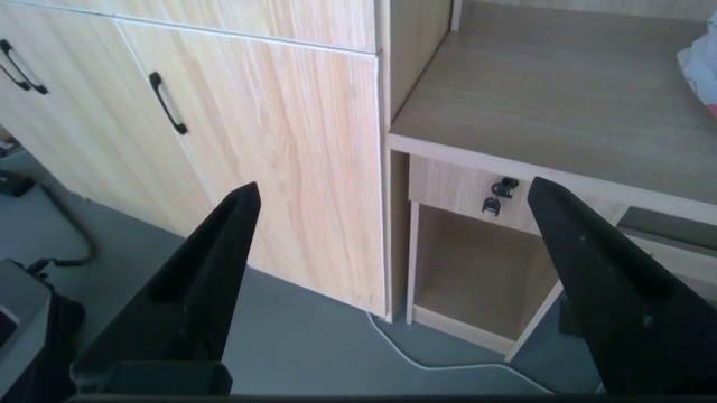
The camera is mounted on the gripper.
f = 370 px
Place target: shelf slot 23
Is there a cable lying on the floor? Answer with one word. Yes
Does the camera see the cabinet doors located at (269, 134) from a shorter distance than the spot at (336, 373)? Yes
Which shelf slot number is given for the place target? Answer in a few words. Shelf slot 23
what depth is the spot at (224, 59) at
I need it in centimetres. 52.0 centimetres
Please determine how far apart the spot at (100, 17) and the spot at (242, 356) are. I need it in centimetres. 81.7 centimetres
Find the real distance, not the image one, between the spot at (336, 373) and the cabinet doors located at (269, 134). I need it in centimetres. 65.5 centimetres
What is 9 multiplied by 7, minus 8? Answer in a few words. It is 55
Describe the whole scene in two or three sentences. A camera looks down past two dark gripper fingers at light wooden furniture standing on a grey floor. On the left are tall panels with black handles, and on the right is a desk-like surface with a drawer and an open compartment beneath it. A pale cord runs along the floor.
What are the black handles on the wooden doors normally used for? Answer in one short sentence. They are gripped to pull the doors open or push them shut.
